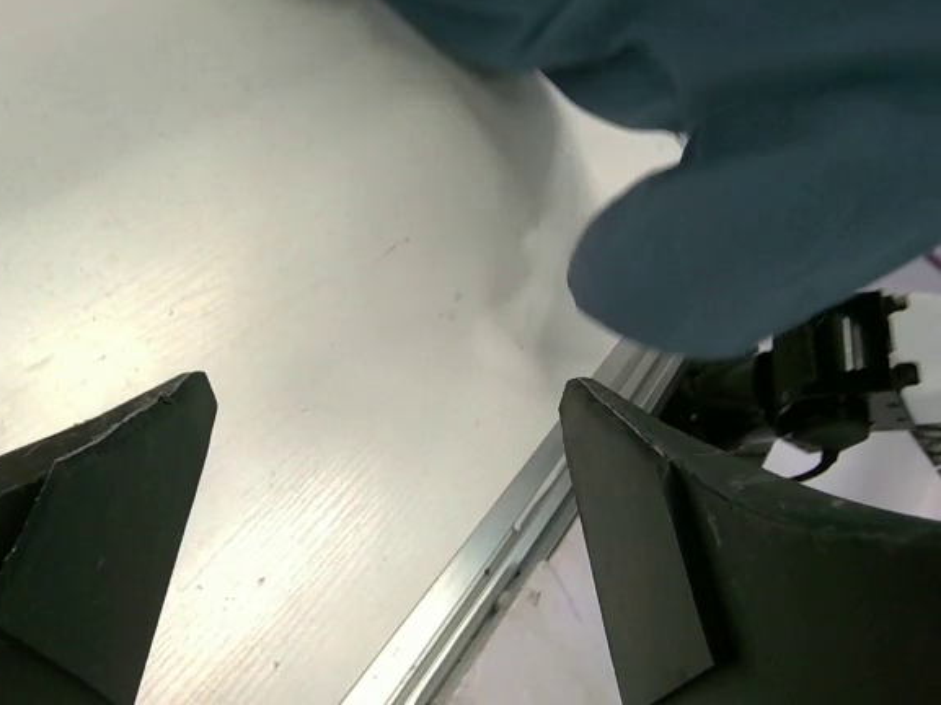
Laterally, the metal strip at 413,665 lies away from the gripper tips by 0.009 meters right.
